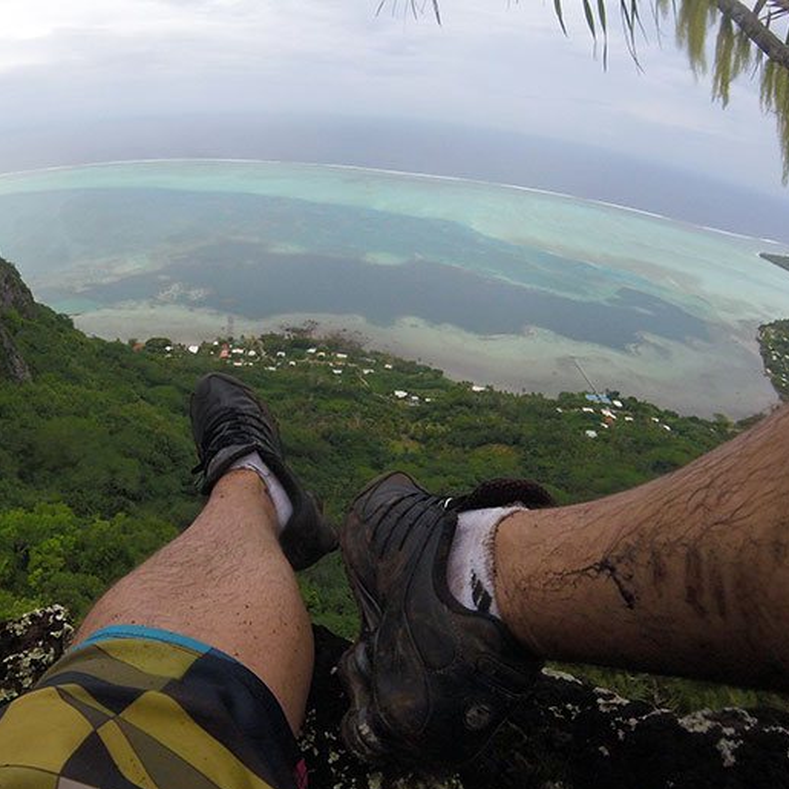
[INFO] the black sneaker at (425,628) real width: 123mm
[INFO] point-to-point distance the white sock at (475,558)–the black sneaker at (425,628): 75mm
